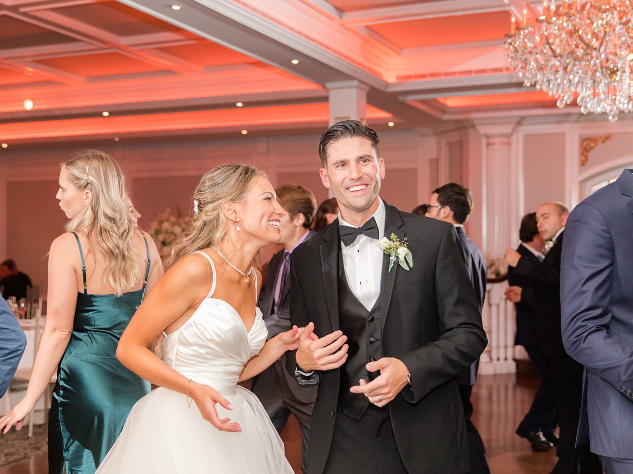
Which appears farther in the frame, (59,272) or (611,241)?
(59,272)

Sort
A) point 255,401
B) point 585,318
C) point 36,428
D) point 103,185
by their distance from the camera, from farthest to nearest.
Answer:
point 36,428 → point 103,185 → point 255,401 → point 585,318

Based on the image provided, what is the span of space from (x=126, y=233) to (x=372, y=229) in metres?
1.17

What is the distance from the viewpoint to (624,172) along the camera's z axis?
216 centimetres

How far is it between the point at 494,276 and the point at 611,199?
7.52 m

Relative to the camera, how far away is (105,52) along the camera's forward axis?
8.67 m

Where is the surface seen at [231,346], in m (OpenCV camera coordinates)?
(-0.28, 0.36, 2.30)

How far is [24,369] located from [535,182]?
24.4 ft

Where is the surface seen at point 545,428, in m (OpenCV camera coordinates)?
(1.81, 1.52, 5.64)

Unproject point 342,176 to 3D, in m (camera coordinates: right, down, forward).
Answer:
(0.08, -0.19, 2.25)

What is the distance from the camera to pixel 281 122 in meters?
11.2

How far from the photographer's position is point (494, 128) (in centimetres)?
1040

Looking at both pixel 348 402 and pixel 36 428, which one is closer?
pixel 348 402

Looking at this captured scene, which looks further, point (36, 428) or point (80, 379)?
point (36, 428)

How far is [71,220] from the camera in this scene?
299 centimetres

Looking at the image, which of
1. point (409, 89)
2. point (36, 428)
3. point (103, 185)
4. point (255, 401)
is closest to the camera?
point (255, 401)

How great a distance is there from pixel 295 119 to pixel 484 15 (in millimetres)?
4422

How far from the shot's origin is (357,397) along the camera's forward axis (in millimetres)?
2217

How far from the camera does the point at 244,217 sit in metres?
2.38

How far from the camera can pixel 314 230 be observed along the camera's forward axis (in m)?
4.59

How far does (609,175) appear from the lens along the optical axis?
10.3 meters

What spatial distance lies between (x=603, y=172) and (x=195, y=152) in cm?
671

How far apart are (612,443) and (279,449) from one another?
105cm
